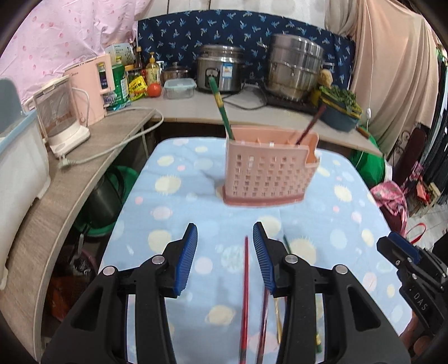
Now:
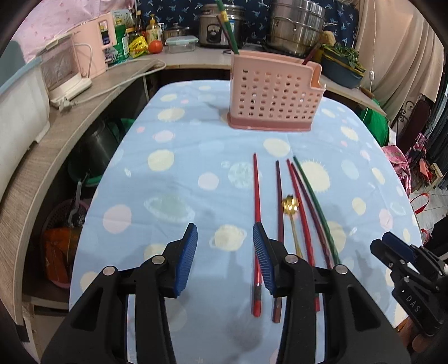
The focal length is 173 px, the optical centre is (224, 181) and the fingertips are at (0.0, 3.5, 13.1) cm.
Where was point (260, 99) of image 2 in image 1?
[254, 181]
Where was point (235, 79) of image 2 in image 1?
[229, 164]
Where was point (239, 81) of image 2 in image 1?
[233, 165]
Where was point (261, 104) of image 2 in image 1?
[255, 184]
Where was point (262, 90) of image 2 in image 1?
[256, 173]
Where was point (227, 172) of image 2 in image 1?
[220, 256]
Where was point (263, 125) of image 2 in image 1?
[257, 201]
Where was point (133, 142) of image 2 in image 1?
[132, 215]
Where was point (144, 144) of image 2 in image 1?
[143, 219]
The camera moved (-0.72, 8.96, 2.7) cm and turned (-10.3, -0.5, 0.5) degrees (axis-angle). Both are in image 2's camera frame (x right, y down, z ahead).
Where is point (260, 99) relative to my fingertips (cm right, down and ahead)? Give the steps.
Same point in image 1: (254, 181)
Lens distortion: too large to triangulate
Depth by eye: about 27.7 cm
Right of the camera: about 6.4 cm
Down from the camera: about -14.5 cm
From the fingertips = (right, down, depth) - fingertips = (6.4, -14.5, 27.7) - (0.0, 3.5, 13.1) = (6.4, -18.0, 14.6) cm
Is that point where the fingertips would close? no
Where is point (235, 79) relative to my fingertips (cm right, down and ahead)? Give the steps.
Same point in image 1: (229, 164)
Lens distortion: too large to triangulate
Depth by eye: about 25.2 cm
Right of the camera: about 1.8 cm
Down from the camera: about -17.0 cm
From the fingertips = (right, down, depth) - fingertips = (1.8, -17.0, 25.2) - (0.0, 3.5, 13.1) = (1.8, -20.5, 12.1) cm
Is that point where the fingertips would close? no
